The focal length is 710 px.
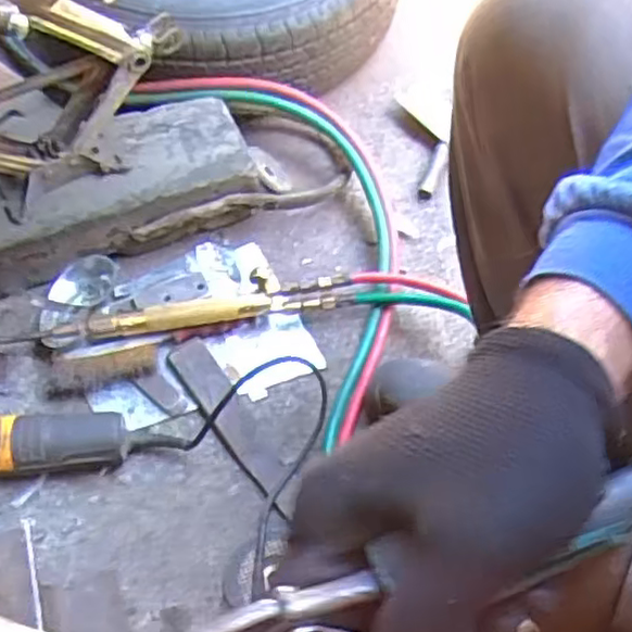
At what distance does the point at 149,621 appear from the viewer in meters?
0.690

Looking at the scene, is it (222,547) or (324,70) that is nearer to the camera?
(222,547)

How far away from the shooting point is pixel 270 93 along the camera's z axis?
89.8 centimetres

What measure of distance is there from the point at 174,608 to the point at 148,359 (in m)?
0.266

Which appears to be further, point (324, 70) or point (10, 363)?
point (324, 70)

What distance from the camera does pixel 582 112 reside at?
1.226ft

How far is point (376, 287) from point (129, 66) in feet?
1.136

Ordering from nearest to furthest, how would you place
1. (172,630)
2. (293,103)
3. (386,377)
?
(172,630) → (386,377) → (293,103)

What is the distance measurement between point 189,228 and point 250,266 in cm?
8.4

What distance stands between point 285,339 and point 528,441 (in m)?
0.655

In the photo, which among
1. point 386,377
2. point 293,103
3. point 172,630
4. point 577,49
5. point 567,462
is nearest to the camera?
point 567,462

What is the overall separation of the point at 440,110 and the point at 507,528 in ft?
2.967

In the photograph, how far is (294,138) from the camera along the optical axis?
0.987m

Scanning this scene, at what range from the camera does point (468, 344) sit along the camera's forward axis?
83.8 cm

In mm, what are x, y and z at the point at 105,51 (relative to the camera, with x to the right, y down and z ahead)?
(-197, -250, 705)

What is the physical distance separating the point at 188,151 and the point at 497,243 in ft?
1.584

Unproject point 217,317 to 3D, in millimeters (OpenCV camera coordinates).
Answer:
(-109, 2, 817)

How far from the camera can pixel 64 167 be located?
0.784 m

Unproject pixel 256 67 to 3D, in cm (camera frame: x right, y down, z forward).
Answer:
(-7.2, -31.2, 92.1)

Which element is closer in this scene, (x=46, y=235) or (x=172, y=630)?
(x=172, y=630)

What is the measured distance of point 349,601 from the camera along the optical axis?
22.5 centimetres

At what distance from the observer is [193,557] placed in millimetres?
716

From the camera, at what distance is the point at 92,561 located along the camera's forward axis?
71.3 cm
